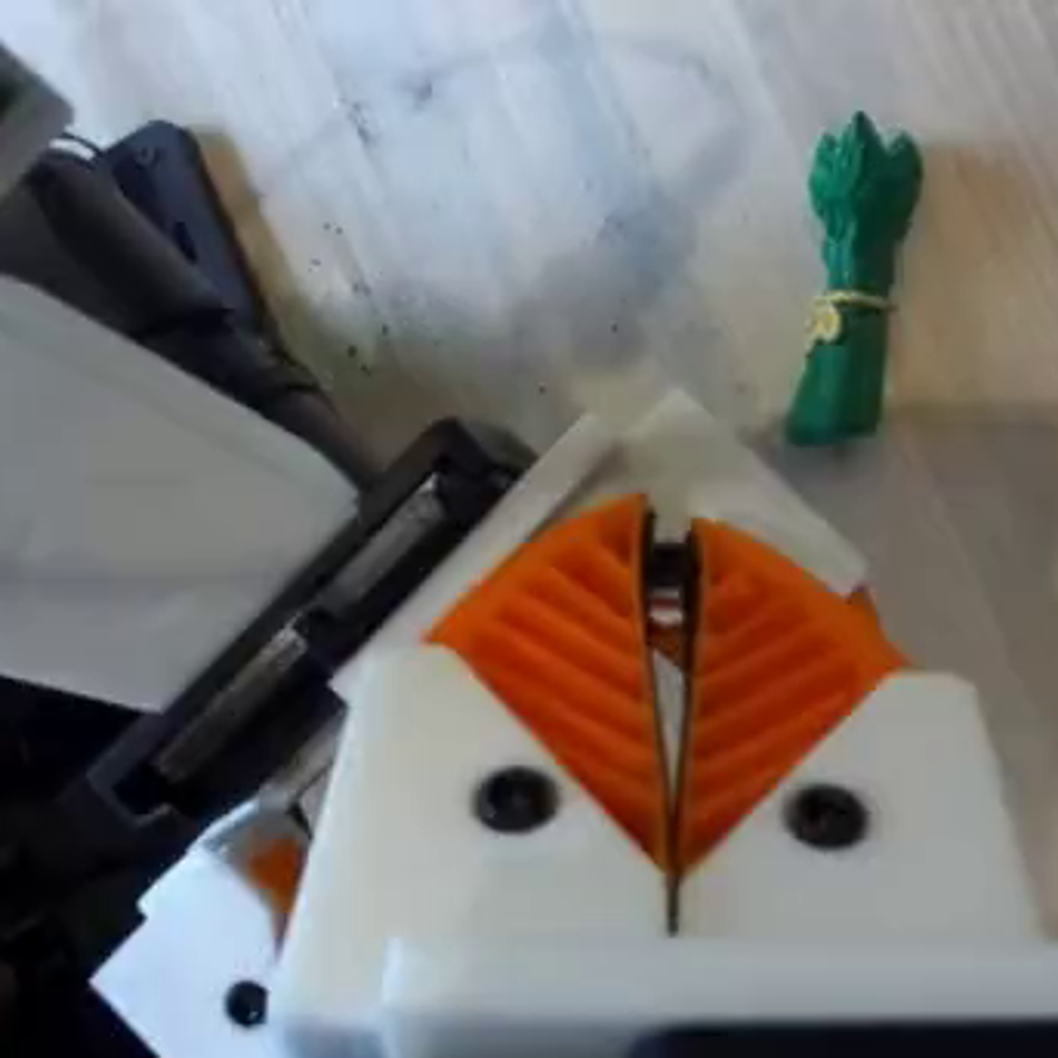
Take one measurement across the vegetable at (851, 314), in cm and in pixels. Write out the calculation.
Real size ≈ 10.0 cm
Edges: (839, 443), (871, 120)
Size in the image = sqrt((871 - 839)^2 + (443 - 120)^2) = 325 px
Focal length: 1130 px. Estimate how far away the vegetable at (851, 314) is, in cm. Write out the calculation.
Distance from the camera = focal length * real size / size in the image = 1130 * 10.0 / 325 = 34.8 cm
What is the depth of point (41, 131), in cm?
14.1
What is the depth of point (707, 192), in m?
0.382
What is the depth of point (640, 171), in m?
0.386
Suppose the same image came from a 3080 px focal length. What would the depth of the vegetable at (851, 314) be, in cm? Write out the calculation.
Distance from the camera = focal length * real size / size in the image = 3080 * 10.0 / 325 = 94.8 cm
